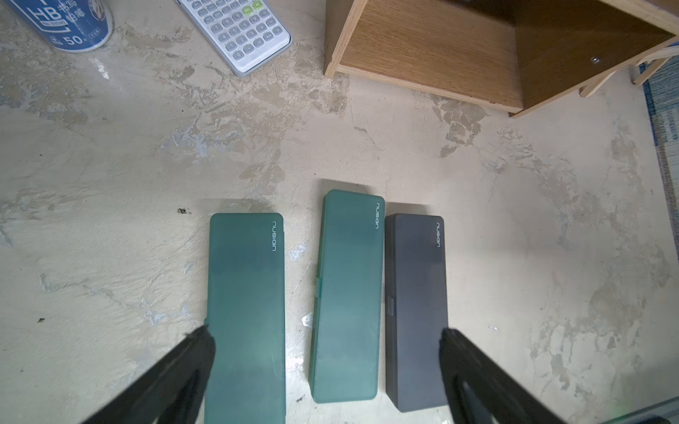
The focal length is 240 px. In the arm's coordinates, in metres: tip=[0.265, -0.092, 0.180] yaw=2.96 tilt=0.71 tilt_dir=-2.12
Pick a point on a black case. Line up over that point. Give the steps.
Black case: at (416, 299)
Going straight down, the gripper lands at: (285, 290)
Offset right in the image ≈ 0.143 m
Offset up in the image ≈ -0.015 m
Image right, in the arm's axes = (cos(yaw), sin(yaw)) = (cos(2.96), sin(2.96)) = (-0.984, 0.181)
Image up, in the arm's axes = (-sin(yaw), cos(yaw)) = (-0.181, -0.984)
Move = offset right · image right + offset up · image up = 0.143 · (-0.984, 0.181) + (-0.015) · (-0.181, -0.984) = (-0.138, 0.041) m
Target = tip + move = (0.265, -0.092) + (-0.138, 0.041) = (0.127, -0.051) m
Length of the move = √((-0.138)² + 0.041²) = 0.144 m
Lined up before moving (within 0.02 m)? 0.144 ≥ 0.02, so no
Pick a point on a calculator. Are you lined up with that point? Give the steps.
Calculator: at (246, 33)
Going straight down, the gripper lands at: (285, 290)
Offset right in the image ≈ -0.050 m
Offset up in the image ≈ 0.253 m
Image right, in the arm's axes = (cos(yaw), sin(yaw)) = (cos(2.96), sin(2.96)) = (-0.984, 0.181)
Image up, in the arm's axes = (-sin(yaw), cos(yaw)) = (-0.181, -0.984)
Move = offset right · image right + offset up · image up = -0.050 · (-0.984, 0.181) + 0.253 · (-0.181, -0.984) = (0.003, -0.258) m
Target = tip + move = (0.265, -0.092) + (0.003, -0.258) = (0.268, -0.350) m
Length of the move = √(0.003² + (-0.258)²) = 0.258 m
Lined up (within 0.02 m)? 0.258 ≥ 0.02, so no
